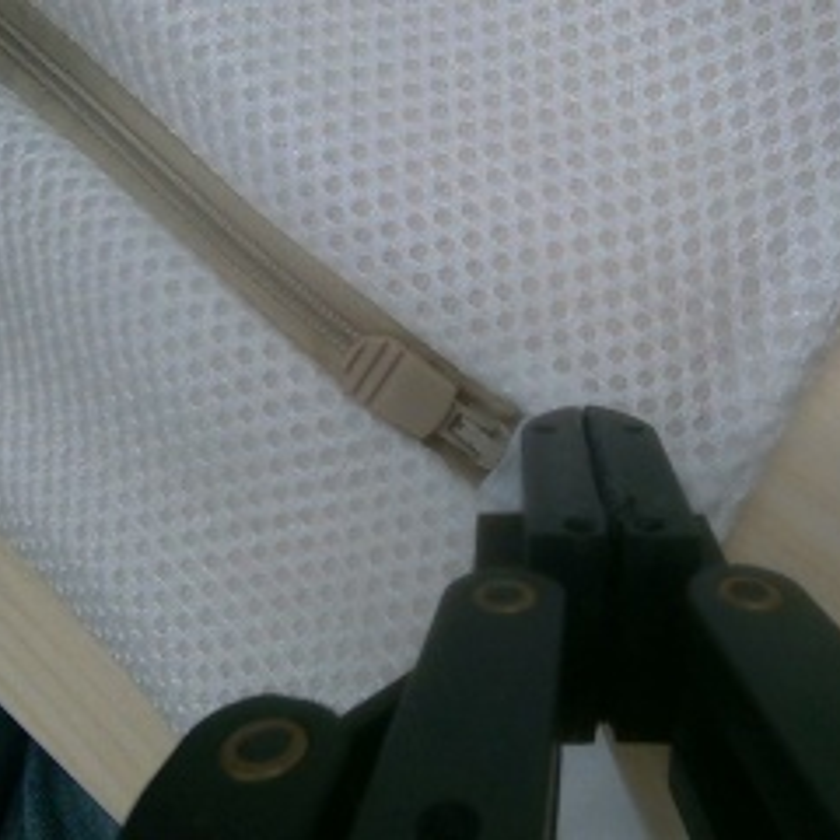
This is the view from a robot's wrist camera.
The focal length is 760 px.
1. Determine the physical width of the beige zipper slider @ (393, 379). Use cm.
1.0
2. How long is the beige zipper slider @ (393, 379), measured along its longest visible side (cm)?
2.7
